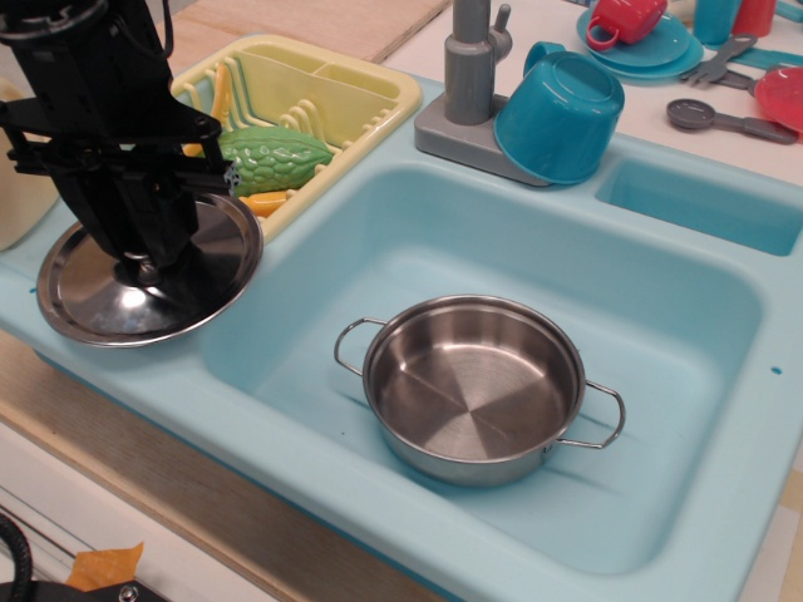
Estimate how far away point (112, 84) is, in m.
0.275
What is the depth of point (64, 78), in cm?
26.7
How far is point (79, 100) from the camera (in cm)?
27.3
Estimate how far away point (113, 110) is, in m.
0.278
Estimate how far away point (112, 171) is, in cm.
30.5
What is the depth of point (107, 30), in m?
0.269
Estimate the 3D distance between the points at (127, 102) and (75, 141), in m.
0.024
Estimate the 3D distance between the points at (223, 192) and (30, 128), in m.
0.078
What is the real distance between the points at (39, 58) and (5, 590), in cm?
18.5
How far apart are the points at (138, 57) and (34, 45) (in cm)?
4.4
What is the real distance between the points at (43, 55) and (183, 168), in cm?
6.0
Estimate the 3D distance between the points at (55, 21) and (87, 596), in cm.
19.3
